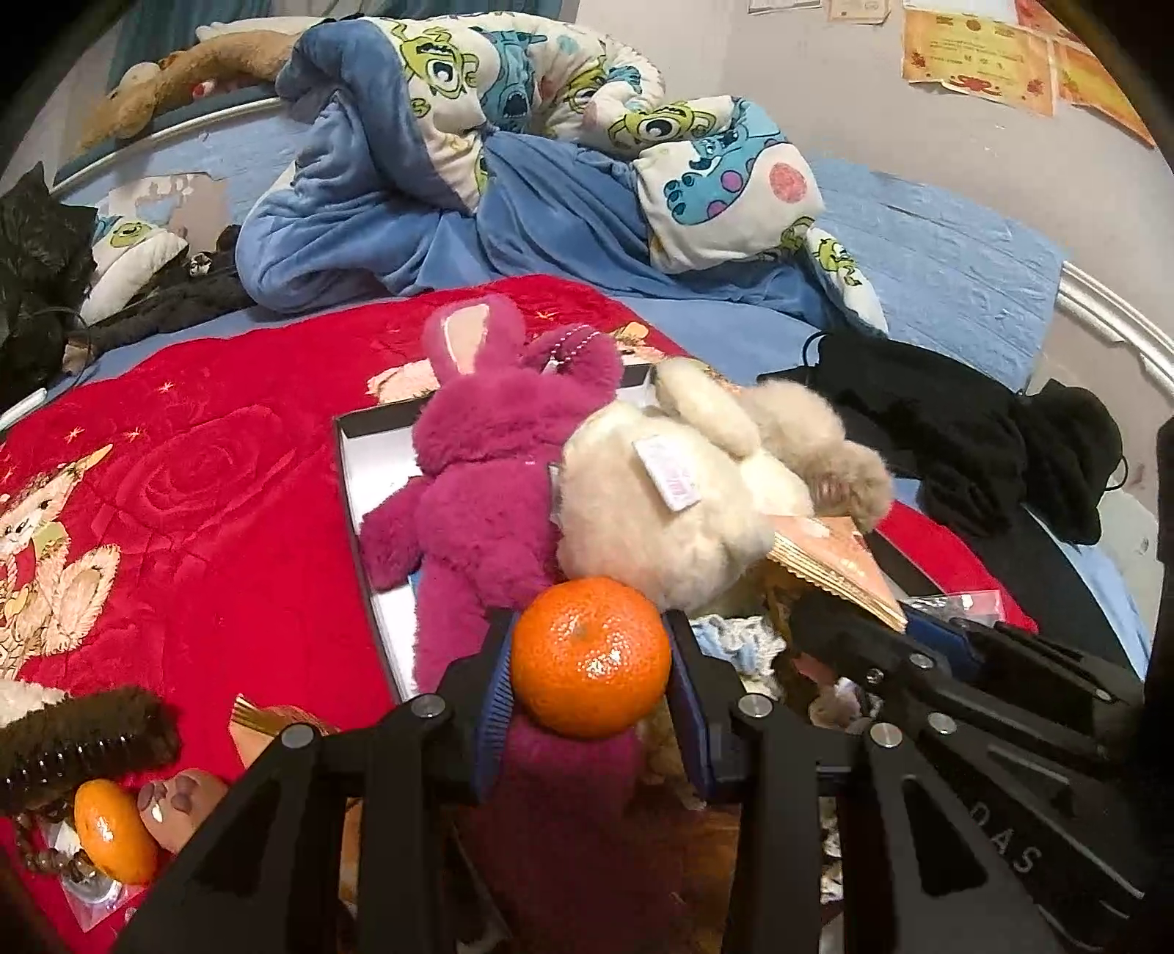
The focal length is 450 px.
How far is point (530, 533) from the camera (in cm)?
13.6
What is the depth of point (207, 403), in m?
0.288
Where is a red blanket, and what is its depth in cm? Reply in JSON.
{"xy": [230, 525], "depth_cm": 19.3}
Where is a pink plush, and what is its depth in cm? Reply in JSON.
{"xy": [548, 846], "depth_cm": 8.0}
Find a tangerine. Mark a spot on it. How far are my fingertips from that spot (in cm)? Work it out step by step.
Where the fingertips would meet: pixel (587, 619), depth ≈ 13.1 cm
Tangerine: pixel (588, 654), depth ≈ 9.2 cm
Ahead = object depth − fingertip depth = 9.2 − 13.1 = -3.9 cm
Right of the fingertips ≈ 0.0 cm
Down from the fingertips ≈ -0.3 cm
Straight-line distance = √(ahead² + right² + down²) = √((-3.9)² + 0.0² + (-0.3)²) = 3.9 cm
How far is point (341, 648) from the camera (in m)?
0.154
